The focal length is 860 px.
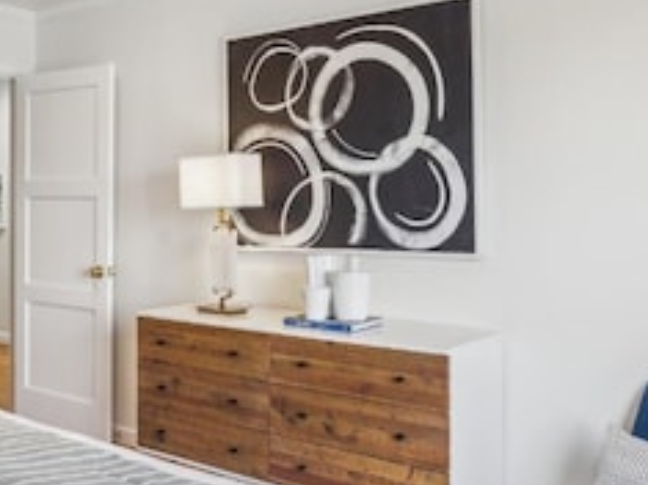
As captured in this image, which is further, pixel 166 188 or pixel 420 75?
pixel 166 188

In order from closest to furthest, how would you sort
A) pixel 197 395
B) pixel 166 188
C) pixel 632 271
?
pixel 632 271
pixel 197 395
pixel 166 188

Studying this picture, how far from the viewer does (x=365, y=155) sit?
137 inches

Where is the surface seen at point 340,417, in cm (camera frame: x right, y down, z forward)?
(5, 62, 312)

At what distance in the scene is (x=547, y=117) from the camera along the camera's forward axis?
312cm

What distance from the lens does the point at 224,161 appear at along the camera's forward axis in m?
3.60

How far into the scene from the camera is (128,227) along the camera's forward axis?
437cm

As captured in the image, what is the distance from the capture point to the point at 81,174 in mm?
4452

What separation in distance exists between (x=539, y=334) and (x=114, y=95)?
8.06ft

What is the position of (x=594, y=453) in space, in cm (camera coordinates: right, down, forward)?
(90, 71, 309)

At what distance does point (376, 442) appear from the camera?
3042 millimetres

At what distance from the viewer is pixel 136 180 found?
4.33m

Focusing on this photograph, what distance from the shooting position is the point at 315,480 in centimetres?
320

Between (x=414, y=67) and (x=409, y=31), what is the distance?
0.14m

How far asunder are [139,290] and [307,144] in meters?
1.30

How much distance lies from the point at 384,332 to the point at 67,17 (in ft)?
8.67

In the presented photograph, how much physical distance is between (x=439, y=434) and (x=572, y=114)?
1.19 meters

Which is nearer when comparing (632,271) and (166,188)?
(632,271)

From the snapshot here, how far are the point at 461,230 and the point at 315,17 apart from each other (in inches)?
44.9

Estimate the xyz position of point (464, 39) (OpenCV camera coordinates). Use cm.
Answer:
(51, -76, 322)

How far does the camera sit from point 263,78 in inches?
149

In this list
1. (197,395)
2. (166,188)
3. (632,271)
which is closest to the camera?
(632,271)
